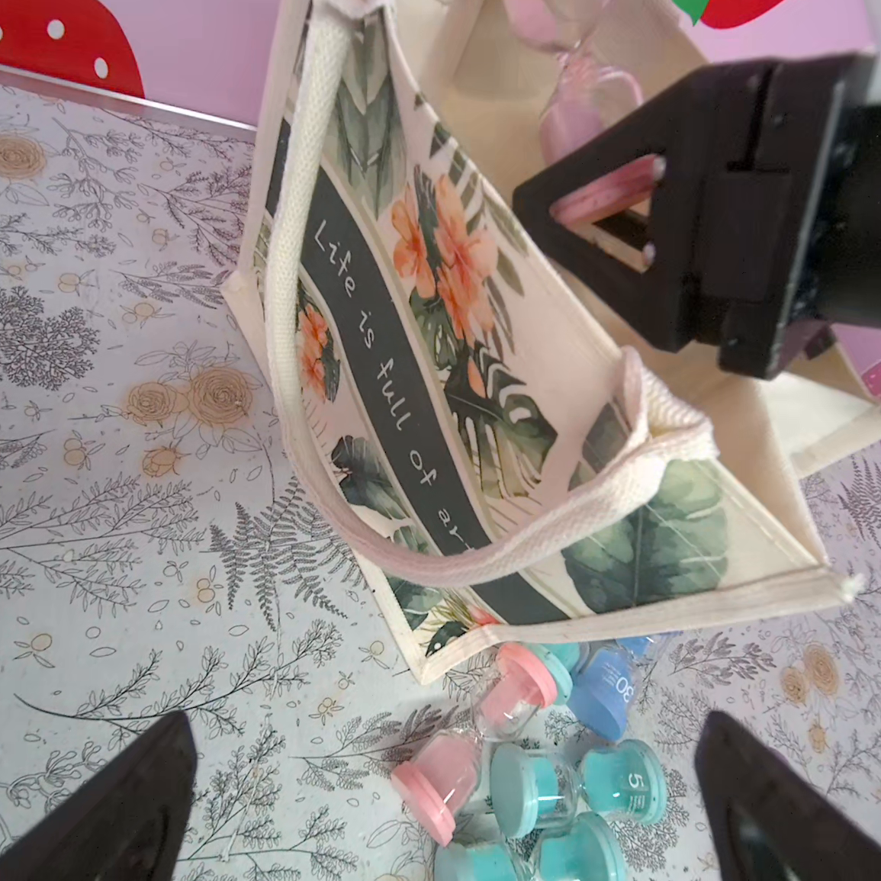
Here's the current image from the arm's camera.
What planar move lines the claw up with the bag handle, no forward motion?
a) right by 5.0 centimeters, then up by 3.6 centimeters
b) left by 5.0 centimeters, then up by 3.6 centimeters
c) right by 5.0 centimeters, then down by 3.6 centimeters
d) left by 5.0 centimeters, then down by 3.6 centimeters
a)

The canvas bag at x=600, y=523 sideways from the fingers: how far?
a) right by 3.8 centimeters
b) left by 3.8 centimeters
a)

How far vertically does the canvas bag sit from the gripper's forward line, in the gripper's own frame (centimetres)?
Up by 1.1 centimeters

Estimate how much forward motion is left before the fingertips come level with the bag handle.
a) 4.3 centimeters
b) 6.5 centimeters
a)

